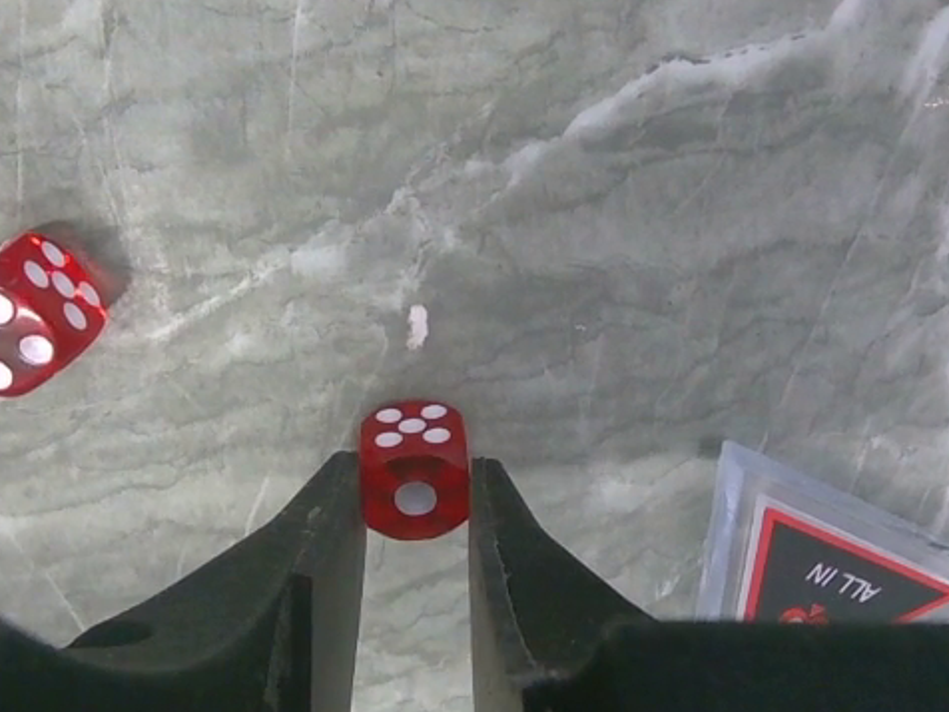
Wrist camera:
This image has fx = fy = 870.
<question>Would a 33 millimeters slot accommodate the red die located at 411,447 widthwise? Return a boolean.</question>
<answer>True</answer>
<question>Say the depth of the red die located at 411,447. In mm, please.</question>
<answer>141 millimeters</answer>
